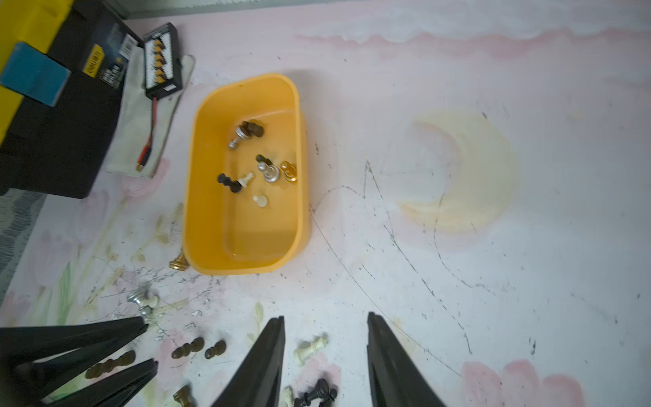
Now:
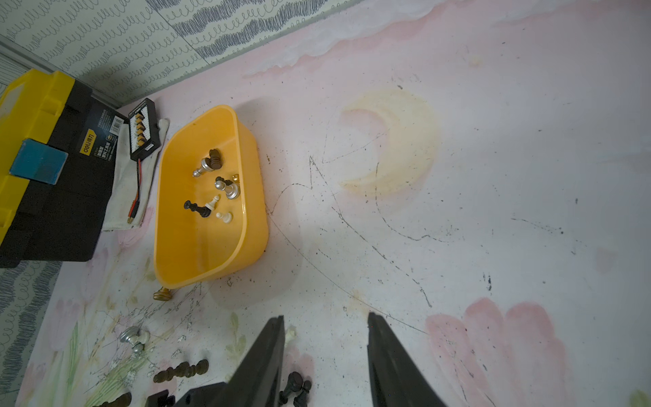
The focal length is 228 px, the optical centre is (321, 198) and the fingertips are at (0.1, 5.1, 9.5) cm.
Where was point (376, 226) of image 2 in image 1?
[429, 260]
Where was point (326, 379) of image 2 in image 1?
[352, 392]
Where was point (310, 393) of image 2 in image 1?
[335, 401]
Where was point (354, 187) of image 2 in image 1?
[412, 211]
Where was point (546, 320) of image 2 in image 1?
[579, 397]
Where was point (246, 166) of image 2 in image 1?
[304, 160]
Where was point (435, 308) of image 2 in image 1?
[475, 356]
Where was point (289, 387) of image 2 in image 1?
[314, 392]
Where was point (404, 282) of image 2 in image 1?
[449, 324]
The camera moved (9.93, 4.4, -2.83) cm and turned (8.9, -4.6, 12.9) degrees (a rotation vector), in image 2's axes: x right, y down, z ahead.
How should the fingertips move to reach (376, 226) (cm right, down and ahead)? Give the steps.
Same point in image 1: (429, 260)
Lens distortion: small
Without the rotation = (429, 260) rotated by (-8.9, 4.6, -12.9) degrees = (475, 273)
Shift in x = 475 − 376 = 99 px
Pixels from centre = 475 − 321 = 154 px
Depth = (focal length × move right − pixels from centre × move ahead) ÷ shift = (228 × 9.93 − 154 × (-2.83)) ÷ 99 = (2264.04 − (-435.82)) ÷ 99 = 2699.86 ÷ 99 = 27.3 cm
Right of the camera ≈ 6.6 cm
Down from the camera ≈ 3.1 cm
Offset = (right, down, depth) − fingertips = (6.6, 3.1, 27.3) − (0.1, 5.1, 9.5) = (6.5, -2.0, 17.8) cm
Would the fingertips close on that exact spot? no
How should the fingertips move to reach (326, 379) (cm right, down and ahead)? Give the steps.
Same point in image 1: (352, 392)
Lens distortion: small
Without the rotation = (352, 392) rotated by (-8.9, 4.6, -12.9) degrees = (433, 452)
Shift in x = 433 − 326 = 107 px
Pixels from centre = 433 − 321 = 112 px
Depth = (focal length × move right − pixels from centre × move ahead) ÷ shift = (228 × 9.93 − 112 × (-2.83)) ÷ 107 = (2264.04 − (-316.96)) ÷ 107 = 2581 ÷ 107 = 24.1 cm
Right of the camera ≈ 0.5 cm
Down from the camera ≈ 17.9 cm
Offset = (right, down, depth) − fingertips = (0.5, 17.9, 24.1) − (0.1, 5.1, 9.5) = (0.4, 12.8, 14.6) cm
Would the fingertips close on that exact spot? no
